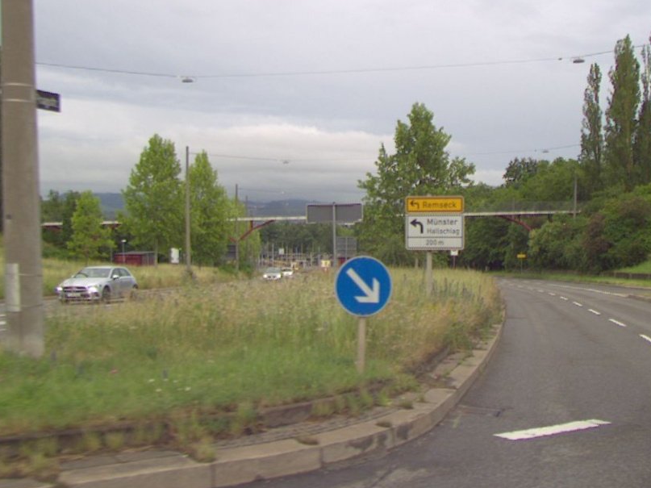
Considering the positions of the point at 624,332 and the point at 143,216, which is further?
the point at 143,216

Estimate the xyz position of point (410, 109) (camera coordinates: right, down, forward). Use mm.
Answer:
(5097, -7741, 48253)

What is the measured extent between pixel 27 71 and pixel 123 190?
6261 cm

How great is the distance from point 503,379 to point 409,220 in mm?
7315

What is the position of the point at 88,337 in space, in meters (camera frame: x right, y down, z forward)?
(-3.03, 1.15, 10.21)

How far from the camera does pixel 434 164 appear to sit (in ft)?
157

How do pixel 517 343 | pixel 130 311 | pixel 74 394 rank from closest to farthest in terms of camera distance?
pixel 74 394
pixel 130 311
pixel 517 343

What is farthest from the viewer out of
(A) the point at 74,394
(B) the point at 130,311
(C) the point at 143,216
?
(C) the point at 143,216

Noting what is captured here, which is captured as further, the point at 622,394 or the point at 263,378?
the point at 622,394

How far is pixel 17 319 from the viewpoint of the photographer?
8567 mm

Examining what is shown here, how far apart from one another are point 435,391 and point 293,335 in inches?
88.8

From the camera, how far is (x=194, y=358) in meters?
8.78

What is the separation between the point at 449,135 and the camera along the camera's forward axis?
159ft

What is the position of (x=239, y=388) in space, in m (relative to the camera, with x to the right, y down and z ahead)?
(-0.70, 1.14, 6.56)

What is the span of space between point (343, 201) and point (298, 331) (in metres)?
17.1

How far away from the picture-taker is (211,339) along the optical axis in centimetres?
994

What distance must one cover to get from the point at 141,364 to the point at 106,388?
1.88m

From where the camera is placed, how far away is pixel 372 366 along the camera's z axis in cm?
828

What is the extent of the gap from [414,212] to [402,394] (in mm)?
9586

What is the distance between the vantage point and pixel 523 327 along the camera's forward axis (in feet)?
66.0

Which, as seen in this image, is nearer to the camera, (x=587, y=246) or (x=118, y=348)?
(x=118, y=348)

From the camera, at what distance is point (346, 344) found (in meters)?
9.59

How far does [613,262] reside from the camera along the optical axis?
7429 cm
